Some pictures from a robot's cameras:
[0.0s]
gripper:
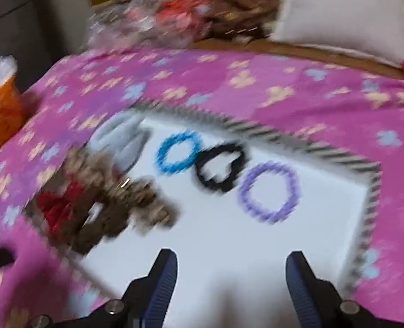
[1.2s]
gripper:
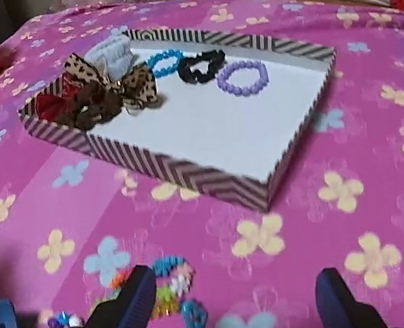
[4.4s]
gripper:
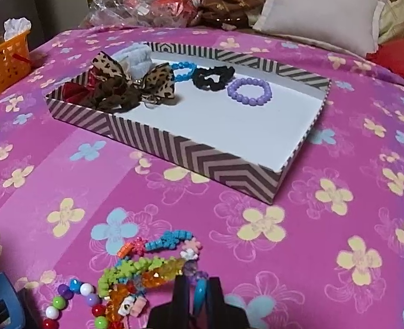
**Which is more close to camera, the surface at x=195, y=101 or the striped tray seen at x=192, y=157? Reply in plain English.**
I'd say the striped tray seen at x=192, y=157.

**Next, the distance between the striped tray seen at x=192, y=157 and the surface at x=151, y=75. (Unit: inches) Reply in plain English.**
Approximately 5.8 inches.

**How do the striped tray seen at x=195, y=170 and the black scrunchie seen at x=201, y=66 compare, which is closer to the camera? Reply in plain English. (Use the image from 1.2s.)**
Closer: the striped tray

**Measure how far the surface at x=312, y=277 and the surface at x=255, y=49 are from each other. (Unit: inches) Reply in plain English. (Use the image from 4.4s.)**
Roughly 18.2 inches in a straight line.

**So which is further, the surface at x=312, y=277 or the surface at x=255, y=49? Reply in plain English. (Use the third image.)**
The surface at x=255, y=49.

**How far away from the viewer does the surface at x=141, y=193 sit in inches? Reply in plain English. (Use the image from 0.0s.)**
Its depth is about 9.2 inches.

